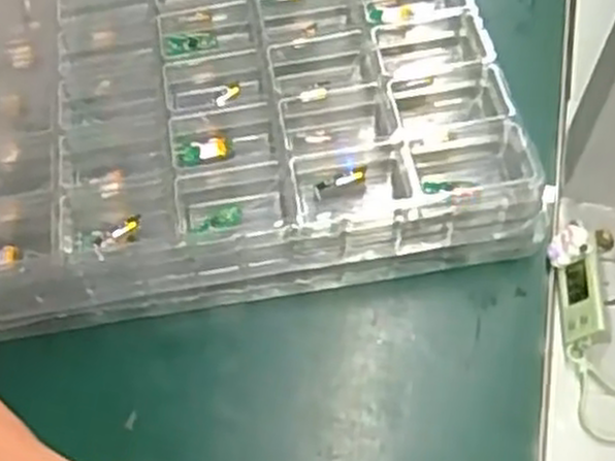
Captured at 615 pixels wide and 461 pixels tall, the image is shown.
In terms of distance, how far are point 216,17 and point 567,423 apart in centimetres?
28.1

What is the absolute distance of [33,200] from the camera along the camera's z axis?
407 millimetres

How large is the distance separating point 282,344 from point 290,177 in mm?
82

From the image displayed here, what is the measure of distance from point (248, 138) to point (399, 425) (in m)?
0.167

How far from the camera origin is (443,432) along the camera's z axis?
1.248 feet

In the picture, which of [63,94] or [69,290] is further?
[63,94]

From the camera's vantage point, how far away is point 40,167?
434 mm

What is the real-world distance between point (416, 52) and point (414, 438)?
0.701 feet

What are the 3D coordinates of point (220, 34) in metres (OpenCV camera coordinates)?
(-0.051, -0.113, 0.466)

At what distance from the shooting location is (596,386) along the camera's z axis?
390 millimetres

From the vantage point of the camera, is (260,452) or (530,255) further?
(530,255)

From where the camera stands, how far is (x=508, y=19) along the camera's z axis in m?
0.510

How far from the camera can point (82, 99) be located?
45.2 cm

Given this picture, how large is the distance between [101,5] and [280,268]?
0.212m

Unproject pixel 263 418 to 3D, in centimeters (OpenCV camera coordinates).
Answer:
(-2.1, 8.7, 38.3)

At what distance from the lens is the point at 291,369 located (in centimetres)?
39.6

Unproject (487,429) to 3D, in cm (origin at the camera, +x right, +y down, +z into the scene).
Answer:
(8.0, 8.9, 38.0)

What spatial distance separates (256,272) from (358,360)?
64mm

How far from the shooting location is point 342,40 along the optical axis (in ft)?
1.468

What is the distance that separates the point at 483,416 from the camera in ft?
1.256

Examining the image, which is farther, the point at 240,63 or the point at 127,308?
the point at 240,63
